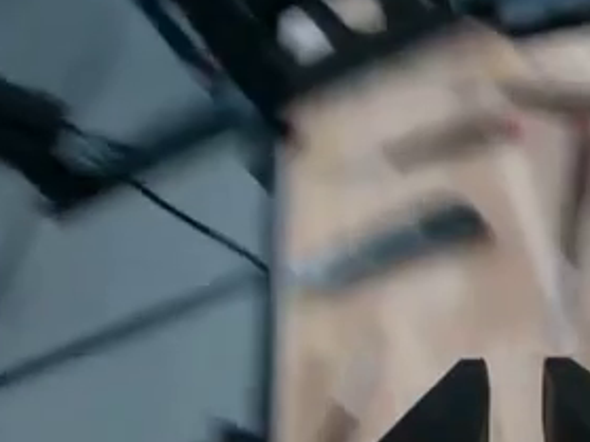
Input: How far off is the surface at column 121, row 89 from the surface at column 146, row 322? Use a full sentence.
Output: Taking depth into account, the surface at column 146, row 322 and the surface at column 121, row 89 are 4.7 ft apart.
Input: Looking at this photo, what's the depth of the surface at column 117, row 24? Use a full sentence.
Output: From where the picture was taken, the surface at column 117, row 24 is about 12.2 ft away.
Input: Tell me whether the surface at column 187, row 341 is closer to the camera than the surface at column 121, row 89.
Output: yes
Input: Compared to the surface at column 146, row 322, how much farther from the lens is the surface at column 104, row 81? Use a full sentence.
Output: Seen from the camera, the surface at column 104, row 81 lies further off than the surface at column 146, row 322 by about 4.1 ft.
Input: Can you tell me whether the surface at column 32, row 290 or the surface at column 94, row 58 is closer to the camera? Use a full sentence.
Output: From the camera's viewpoint, the closer of the surface at column 32, row 290 and the surface at column 94, row 58 is the surface at column 32, row 290.
